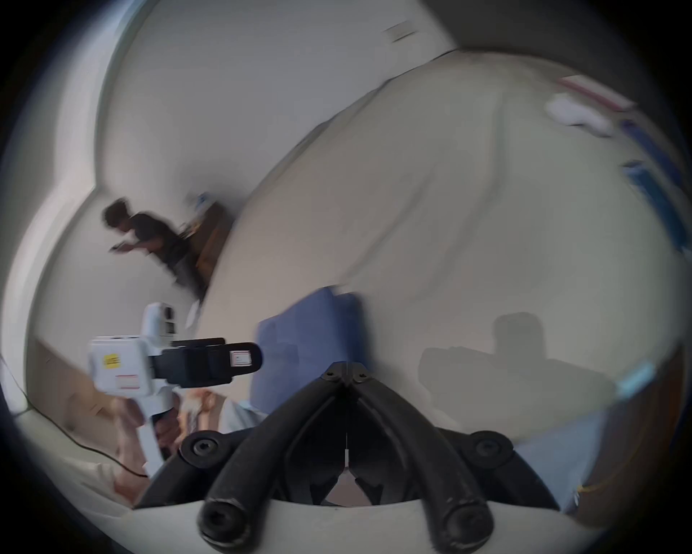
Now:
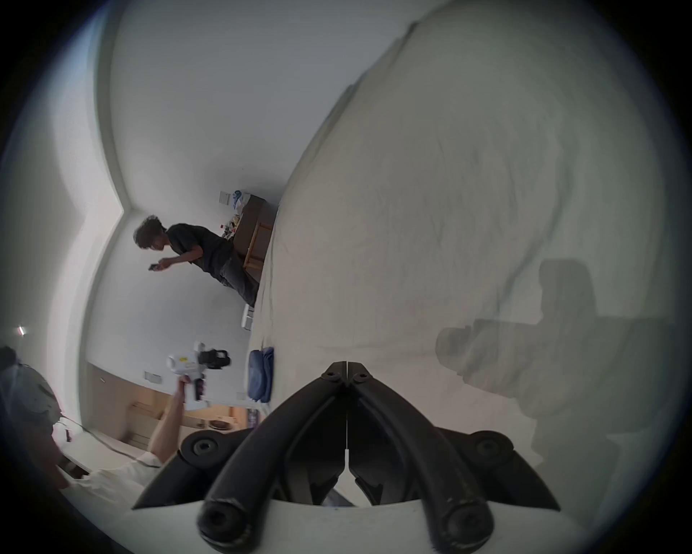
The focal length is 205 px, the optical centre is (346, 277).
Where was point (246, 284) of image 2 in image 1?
[198, 282]
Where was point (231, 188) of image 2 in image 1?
[198, 191]
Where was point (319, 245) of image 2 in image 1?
[268, 244]
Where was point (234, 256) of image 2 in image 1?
[190, 254]
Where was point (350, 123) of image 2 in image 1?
[312, 155]
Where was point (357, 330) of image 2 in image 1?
[284, 294]
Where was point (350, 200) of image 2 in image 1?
[296, 213]
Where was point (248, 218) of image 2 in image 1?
[208, 221]
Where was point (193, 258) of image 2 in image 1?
[154, 247]
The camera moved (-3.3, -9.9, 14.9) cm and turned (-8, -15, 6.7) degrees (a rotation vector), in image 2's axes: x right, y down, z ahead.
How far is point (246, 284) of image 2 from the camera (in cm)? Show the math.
Same point in image 1: (198, 282)
Lens distortion: too large to triangulate
Estimated depth ≈ 137.0 cm
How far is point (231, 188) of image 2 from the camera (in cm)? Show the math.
Same point in image 1: (198, 191)
Lens distortion: too large to triangulate
Estimated depth ≈ 154.3 cm
